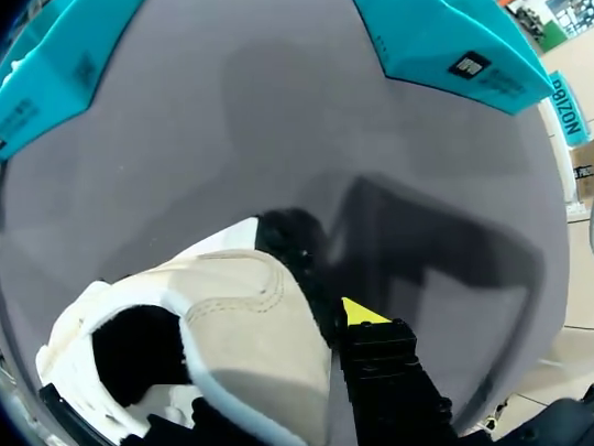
the surface at (x=383, y=282) observed depth (inches) ... 8.7
estimated depth of the surface at (x=373, y=240) (inches) ... 8.8
the surface at (x=333, y=275) camera depth (inches) ... 8.4
the surface at (x=281, y=46) distance from viewpoint (inches) ... 9.0
line length the surface at (x=333, y=275) to the surface at (x=281, y=46) (inches) ... 10.9
